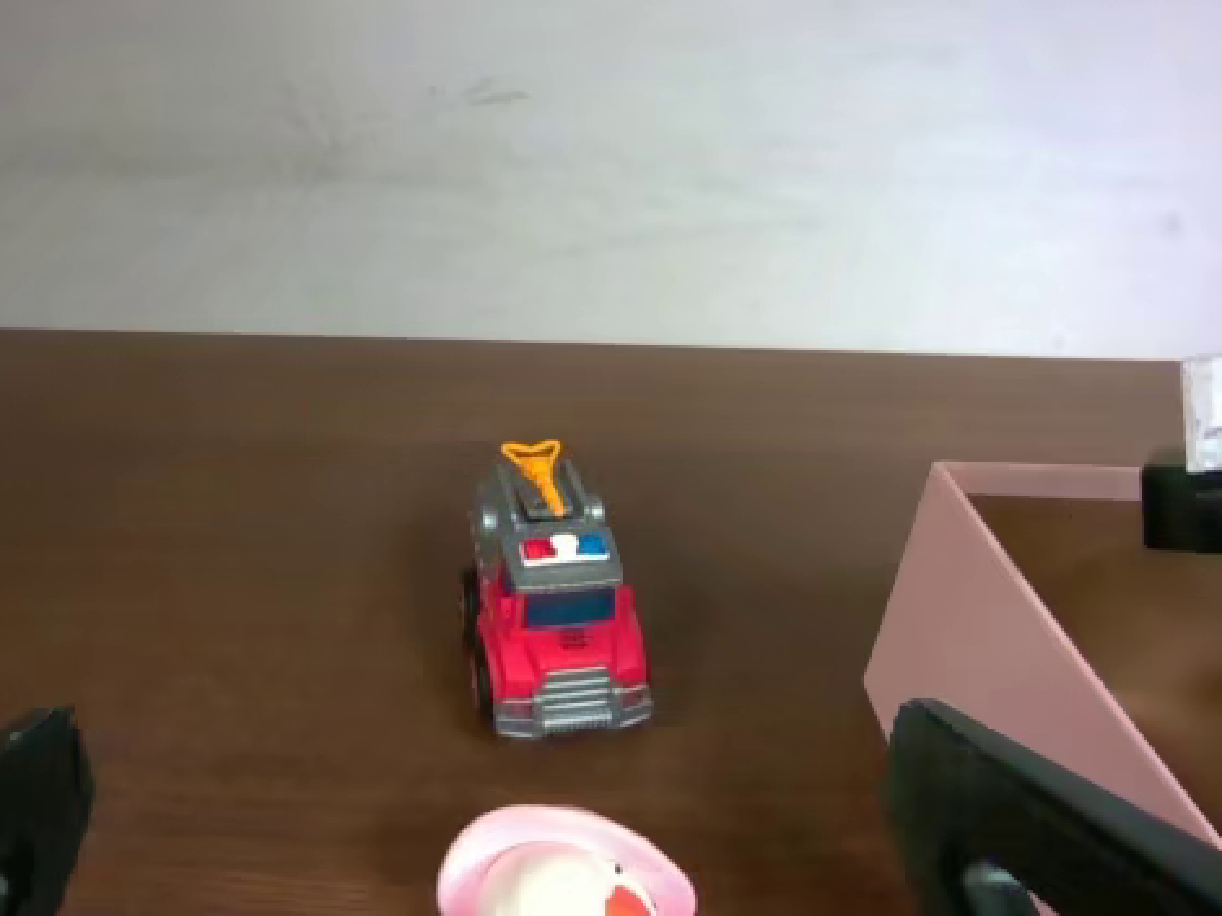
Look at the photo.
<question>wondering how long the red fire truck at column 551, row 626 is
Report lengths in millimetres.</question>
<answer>107 millimetres</answer>
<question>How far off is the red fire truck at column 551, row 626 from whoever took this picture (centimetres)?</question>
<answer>29.7 centimetres</answer>
